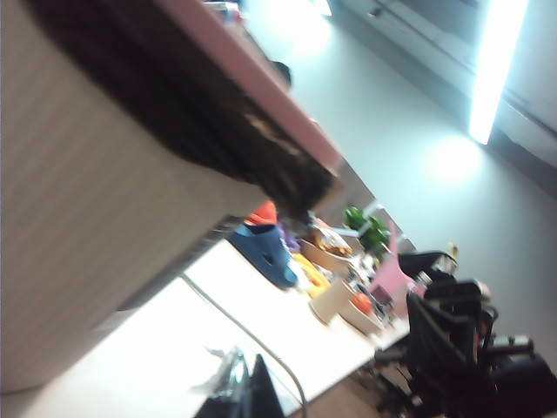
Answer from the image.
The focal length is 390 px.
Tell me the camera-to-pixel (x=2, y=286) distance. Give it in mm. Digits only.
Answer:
209
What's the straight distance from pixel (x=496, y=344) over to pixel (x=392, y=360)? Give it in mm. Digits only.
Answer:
121
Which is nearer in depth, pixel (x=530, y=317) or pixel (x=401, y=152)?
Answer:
pixel (x=530, y=317)
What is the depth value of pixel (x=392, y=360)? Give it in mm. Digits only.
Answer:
478
